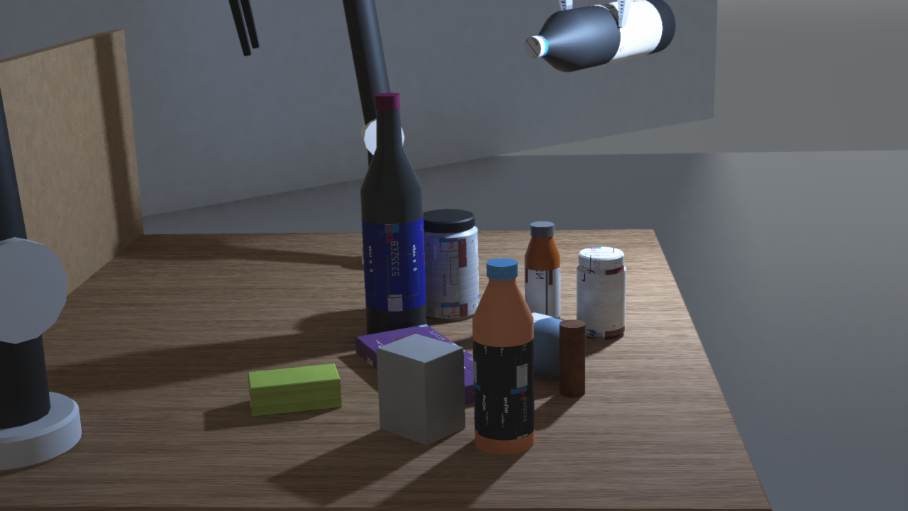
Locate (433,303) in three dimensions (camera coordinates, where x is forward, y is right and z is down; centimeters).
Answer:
(154.8, -2.6, 6.2)

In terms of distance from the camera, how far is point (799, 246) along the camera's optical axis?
414.8 centimetres

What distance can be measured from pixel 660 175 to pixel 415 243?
4.014 m

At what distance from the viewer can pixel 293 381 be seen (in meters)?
1.273

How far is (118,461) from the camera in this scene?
3.836 ft

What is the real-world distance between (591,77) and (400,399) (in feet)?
16.917

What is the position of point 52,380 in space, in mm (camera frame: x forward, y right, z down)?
(1385, -463, 145)

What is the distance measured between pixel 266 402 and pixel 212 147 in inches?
150.59

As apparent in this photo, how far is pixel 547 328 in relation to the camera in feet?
4.363

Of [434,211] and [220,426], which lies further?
[434,211]

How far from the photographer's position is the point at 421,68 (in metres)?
5.523

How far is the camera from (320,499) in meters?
1.082

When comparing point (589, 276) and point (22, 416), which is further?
point (589, 276)

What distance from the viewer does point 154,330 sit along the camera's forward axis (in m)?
1.550

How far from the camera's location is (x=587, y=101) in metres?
6.200

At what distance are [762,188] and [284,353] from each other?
153.97 inches

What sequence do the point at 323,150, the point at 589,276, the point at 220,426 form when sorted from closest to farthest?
the point at 220,426
the point at 589,276
the point at 323,150
